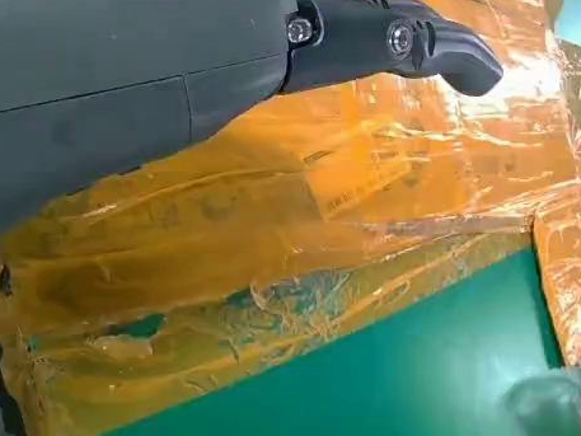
Estimate the distance from the camera to pixel (x=159, y=254). Reply in plain English. Answer: Estimated at 19.4 cm.
How far apart, point to point, are the yellow crinkled sheet at pixel (x=321, y=162) and pixel (x=197, y=431)? Reply in plain English. Answer: Roughly 12.1 cm in a straight line.
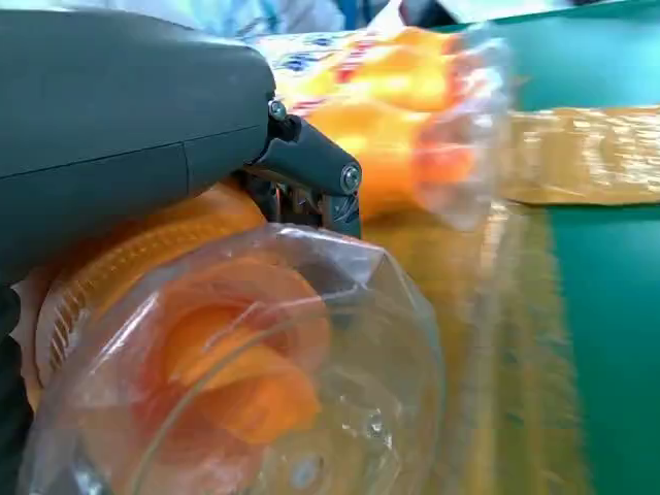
Estimate the distance from the camera to pixel (x=599, y=354). Reply in plain English. Answer: Estimated at 15.8 cm.
How far apart, point to point, are pixel (x=526, y=272) and pixel (x=599, y=354)? Reply in plain English. Answer: Roughly 4.7 cm in a straight line.
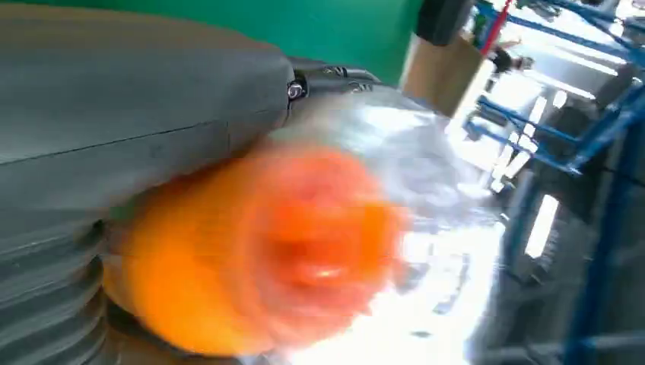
Estimate the distance from the camera to pixel (x=444, y=84). Reply in plain English. Answer: Estimated at 80.7 cm.
How far apart, point to point, are pixel (x=414, y=53) and pixel (x=444, y=84)? Reply in plain English. Answer: Roughly 11.3 cm in a straight line.
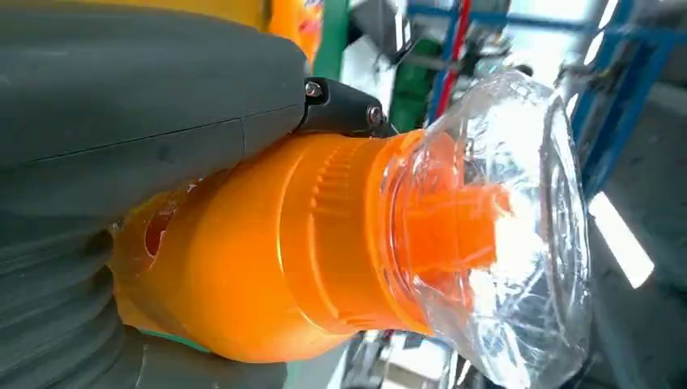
Estimate the distance from the camera to pixel (x=416, y=116). Reply in plain English. Answer: Estimated at 183.0 cm.
How far apart, point to point, are pixel (x=303, y=40) and pixel (x=416, y=116)? Reply in plain English. Answer: Roughly 145.2 cm in a straight line.
